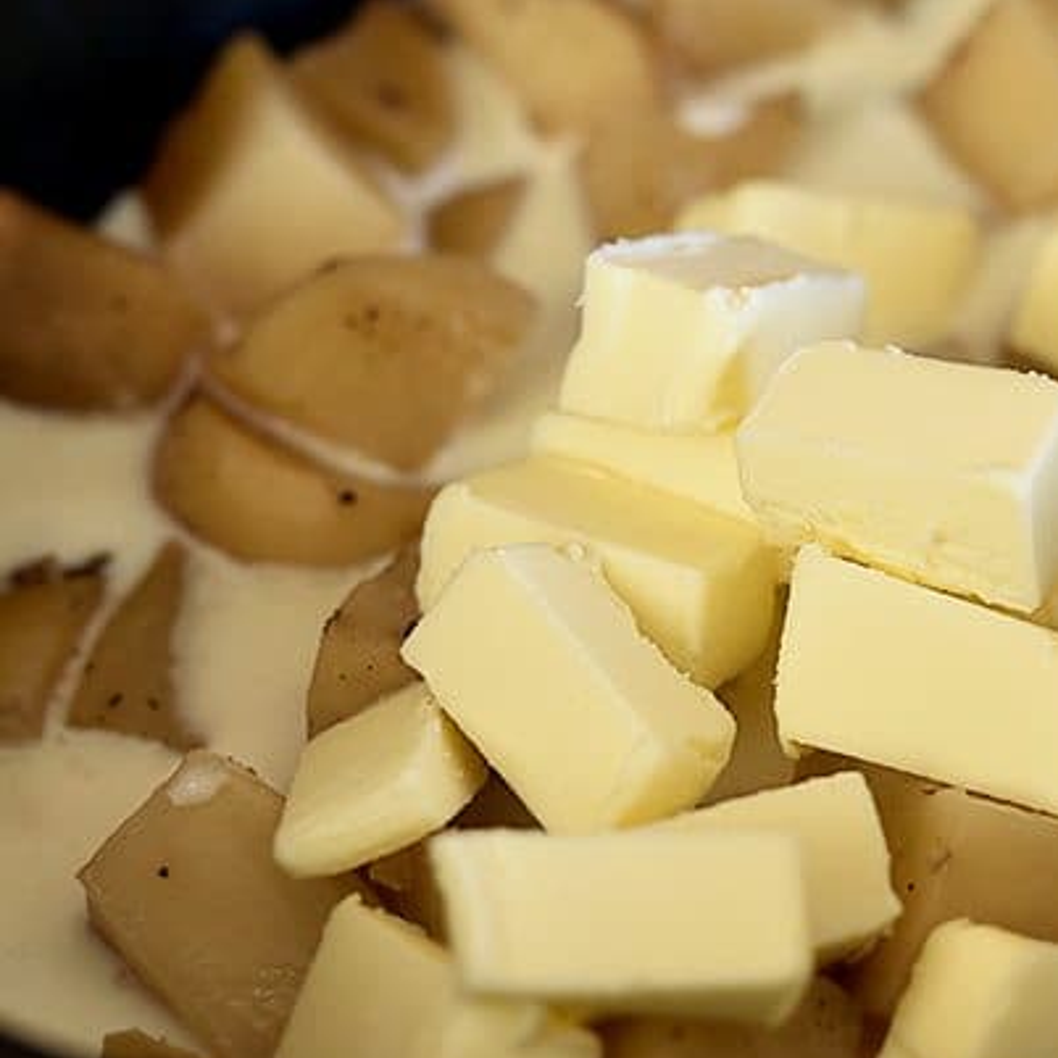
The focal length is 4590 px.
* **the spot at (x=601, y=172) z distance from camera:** 50.7 centimeters.
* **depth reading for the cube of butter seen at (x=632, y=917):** 37.1 centimeters.
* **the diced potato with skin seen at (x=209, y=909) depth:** 41.0 centimeters.
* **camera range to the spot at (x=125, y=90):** 50.1 centimeters.
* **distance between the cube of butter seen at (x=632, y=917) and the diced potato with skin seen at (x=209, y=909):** 5.6 centimeters.
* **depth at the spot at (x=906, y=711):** 40.4 centimeters.
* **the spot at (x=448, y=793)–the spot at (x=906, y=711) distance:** 4.1 centimeters.
